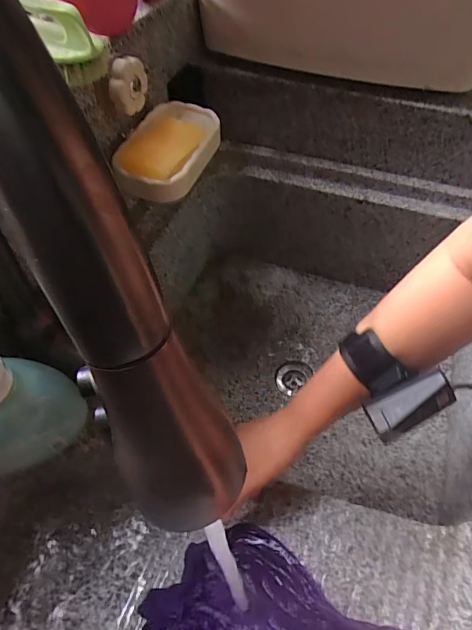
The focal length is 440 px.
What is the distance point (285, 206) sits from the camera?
0.691 metres

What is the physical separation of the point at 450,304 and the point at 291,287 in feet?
1.434

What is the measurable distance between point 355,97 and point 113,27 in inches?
12.13

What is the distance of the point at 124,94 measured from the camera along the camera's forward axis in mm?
443

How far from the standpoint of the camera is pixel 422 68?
1.698 feet

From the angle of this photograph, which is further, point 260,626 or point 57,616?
point 57,616

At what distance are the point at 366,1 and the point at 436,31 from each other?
231 mm

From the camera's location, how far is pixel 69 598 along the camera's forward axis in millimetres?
422

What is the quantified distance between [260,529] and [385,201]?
0.466 meters

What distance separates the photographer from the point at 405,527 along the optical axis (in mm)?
412

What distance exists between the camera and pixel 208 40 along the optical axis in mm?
628

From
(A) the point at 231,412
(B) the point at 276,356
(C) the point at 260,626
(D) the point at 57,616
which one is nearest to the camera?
(C) the point at 260,626

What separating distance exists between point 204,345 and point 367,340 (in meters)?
0.356

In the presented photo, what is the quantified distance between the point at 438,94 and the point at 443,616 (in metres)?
0.561

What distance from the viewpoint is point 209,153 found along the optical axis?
484 mm

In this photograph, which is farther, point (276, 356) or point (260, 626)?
point (276, 356)

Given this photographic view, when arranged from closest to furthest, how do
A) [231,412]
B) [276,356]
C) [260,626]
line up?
1. [260,626]
2. [231,412]
3. [276,356]

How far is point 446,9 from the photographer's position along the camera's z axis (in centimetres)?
45.1

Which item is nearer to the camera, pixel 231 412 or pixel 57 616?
pixel 57 616

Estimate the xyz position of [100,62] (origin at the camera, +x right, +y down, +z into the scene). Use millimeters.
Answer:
(-118, -220, 381)

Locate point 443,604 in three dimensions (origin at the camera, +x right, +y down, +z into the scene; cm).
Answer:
(17.4, 24.2, 36.7)

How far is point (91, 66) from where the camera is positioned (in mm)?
380

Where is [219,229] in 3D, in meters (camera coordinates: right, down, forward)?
(-0.027, -0.144, 0.739)
